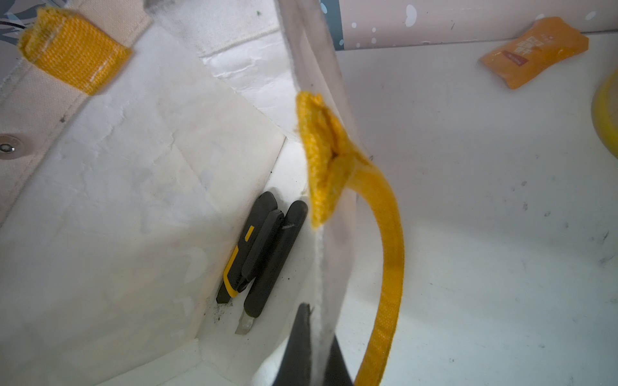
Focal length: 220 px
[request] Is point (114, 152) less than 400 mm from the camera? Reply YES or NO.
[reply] YES
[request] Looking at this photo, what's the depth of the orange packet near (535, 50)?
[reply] It's about 267 mm away.
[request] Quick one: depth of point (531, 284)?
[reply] Close to 208 mm.
